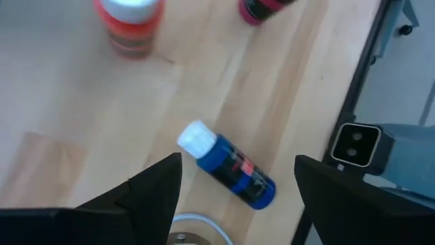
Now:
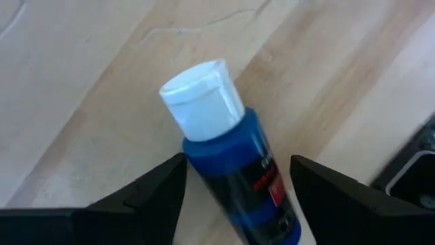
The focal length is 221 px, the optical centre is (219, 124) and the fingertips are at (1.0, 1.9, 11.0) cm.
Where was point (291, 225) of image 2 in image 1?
[265, 184]
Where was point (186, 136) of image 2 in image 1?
[195, 157]
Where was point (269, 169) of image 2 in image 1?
[237, 159]
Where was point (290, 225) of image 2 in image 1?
[264, 184]
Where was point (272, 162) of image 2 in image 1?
[238, 155]
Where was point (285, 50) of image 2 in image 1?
[237, 97]
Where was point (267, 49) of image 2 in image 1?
[228, 99]
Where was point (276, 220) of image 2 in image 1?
[253, 183]
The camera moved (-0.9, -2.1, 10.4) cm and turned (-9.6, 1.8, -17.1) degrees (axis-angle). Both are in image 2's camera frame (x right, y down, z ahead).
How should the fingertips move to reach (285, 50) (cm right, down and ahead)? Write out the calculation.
Same point in image 1: (237, 97)
Lens distortion: small
With the camera's turn undone = (237, 97) rotated by (9.6, -1.8, 17.1) degrees = (244, 65)
Parallax in x = 244 − 285 = -41 px
Pixels from centre = 244 − 219 = 25 px
Depth = (focal length × move right − pixels from centre × move ahead) / parallax = (221 × (-0.9) − 25 × 10.4) / (-41) = (-198.9 − 260) / (-41) = -458.9 / (-41) = 11.2 cm
Right of the camera = (x − centre x) × depth / focal length = (285 − 219) × 11.2 / 221 = 3.3 cm
Down from the camera = (y − centre y) × depth / focal length = (50 − 124) × 11.2 / 221 = -3.8 cm
Offset = (right, down, depth) − fingertips = (3.3, -3.8, 11.2) − (1.0, 1.9, 11.0) = (2.3, -5.7, 0.2) cm
If I closed now, would that point be between the fingertips? no
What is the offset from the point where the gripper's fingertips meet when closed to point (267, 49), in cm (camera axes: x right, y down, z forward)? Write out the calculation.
Same point in image 1: (228, 99)
Lens distortion: small
With the camera's turn undone = (228, 99) rotated by (9.6, -1.8, 17.1) degrees = (234, 64)
Parallax in x = 234 − 267 = -33 px
Pixels from centre = 234 − 219 = 15 px
Depth = (focal length × move right − pixels from centre × move ahead) / parallax = (221 × (-0.9) − 15 × 10.4) / (-33) = (-198.9 − 156) / (-33) = -354.9 / (-33) = 10.8 cm
Right of the camera = (x − centre x) × depth / focal length = (267 − 219) × 10.8 / 221 = 2.3 cm
Down from the camera = (y − centre y) × depth / focal length = (49 − 124) × 10.8 / 221 = -3.7 cm
Offset = (right, down, depth) − fingertips = (2.3, -3.7, 10.8) − (1.0, 1.9, 11.0) = (1.3, -5.6, -0.2) cm
If I closed now, would that point be between the fingertips? no
